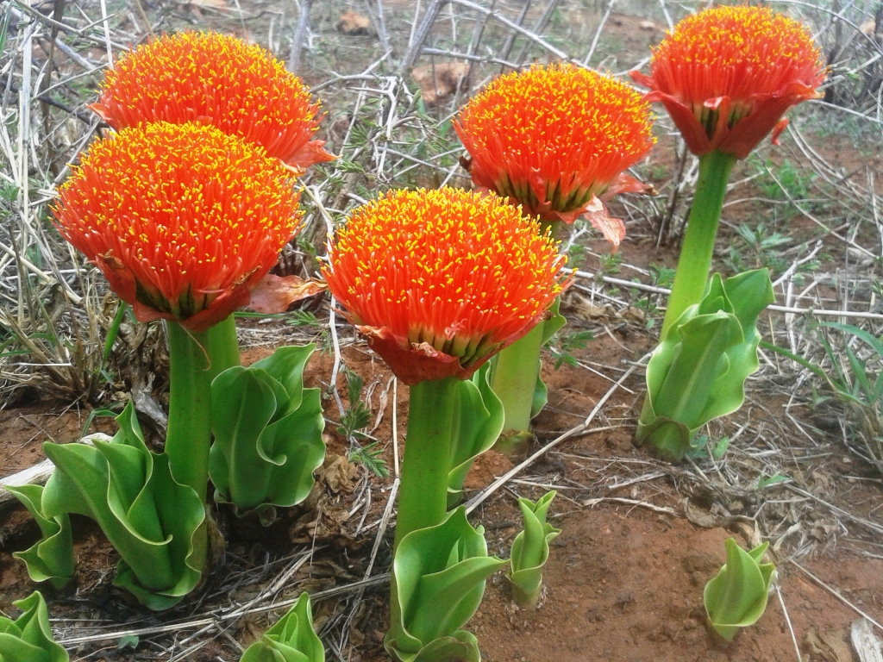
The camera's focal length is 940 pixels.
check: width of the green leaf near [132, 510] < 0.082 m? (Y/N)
Y
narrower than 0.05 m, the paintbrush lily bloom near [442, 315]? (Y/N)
N
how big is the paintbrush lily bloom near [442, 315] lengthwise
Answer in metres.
0.132
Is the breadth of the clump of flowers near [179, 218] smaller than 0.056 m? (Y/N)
N
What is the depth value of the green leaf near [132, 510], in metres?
0.399
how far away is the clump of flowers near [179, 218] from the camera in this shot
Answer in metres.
0.361
